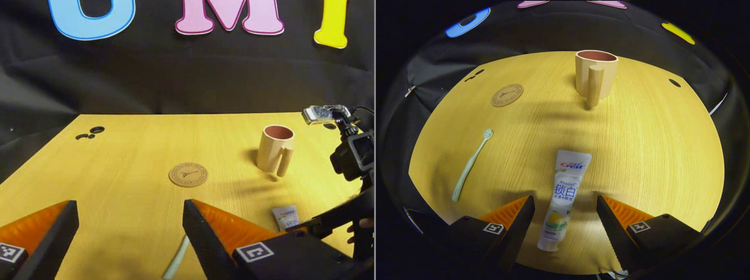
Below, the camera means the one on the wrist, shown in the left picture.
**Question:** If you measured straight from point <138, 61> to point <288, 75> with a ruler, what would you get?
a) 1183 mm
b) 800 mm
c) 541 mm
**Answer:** c

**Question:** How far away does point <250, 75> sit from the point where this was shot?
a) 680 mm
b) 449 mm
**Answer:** a

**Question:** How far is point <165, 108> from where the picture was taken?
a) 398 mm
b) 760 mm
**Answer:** b

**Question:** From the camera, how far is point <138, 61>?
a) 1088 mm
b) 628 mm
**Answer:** b

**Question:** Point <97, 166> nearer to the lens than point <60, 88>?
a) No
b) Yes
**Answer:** b

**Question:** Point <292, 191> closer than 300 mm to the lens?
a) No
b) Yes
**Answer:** a

